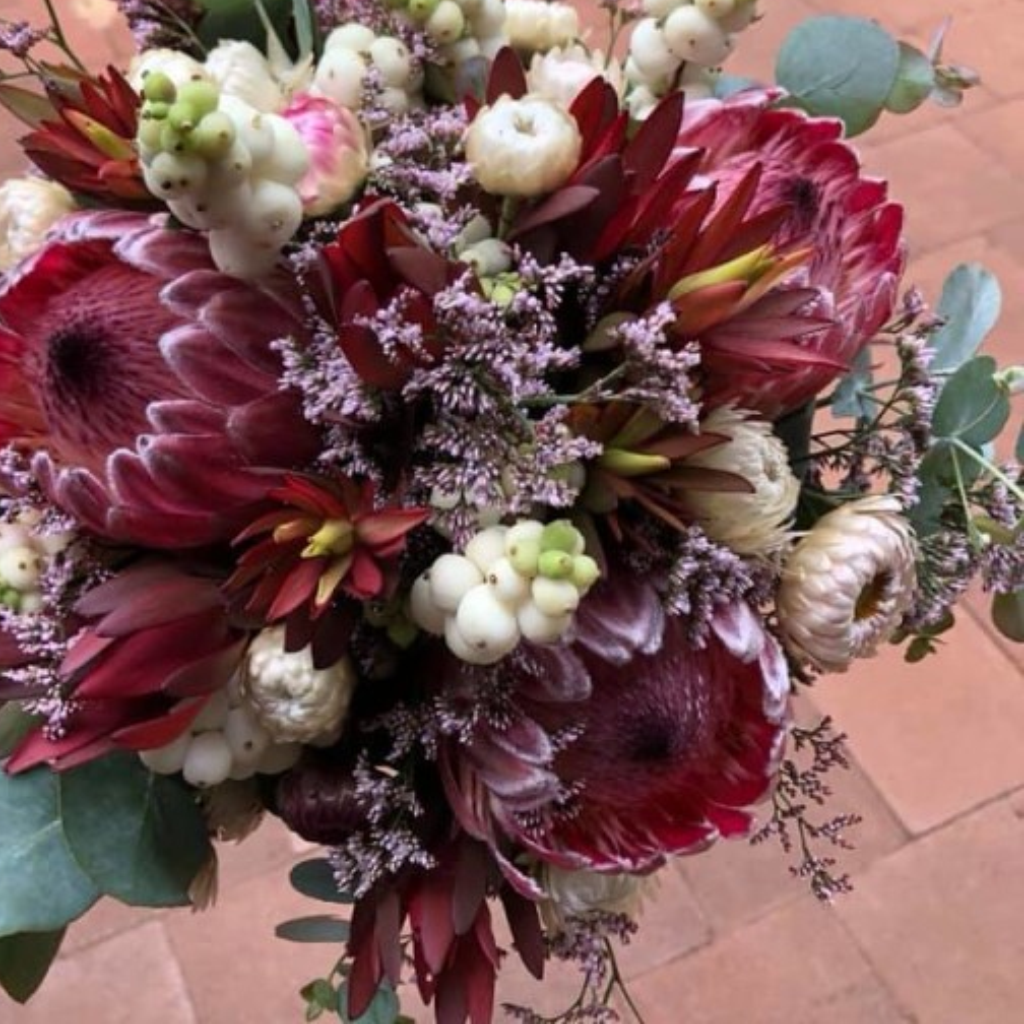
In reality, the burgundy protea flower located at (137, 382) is 7.9 centimetres wide.
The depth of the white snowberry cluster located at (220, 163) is 51.9 centimetres.
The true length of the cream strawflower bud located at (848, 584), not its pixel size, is 4.4 centimetres.
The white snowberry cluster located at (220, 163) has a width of 3.2 centimetres.
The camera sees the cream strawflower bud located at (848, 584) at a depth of 56.7 centimetres.
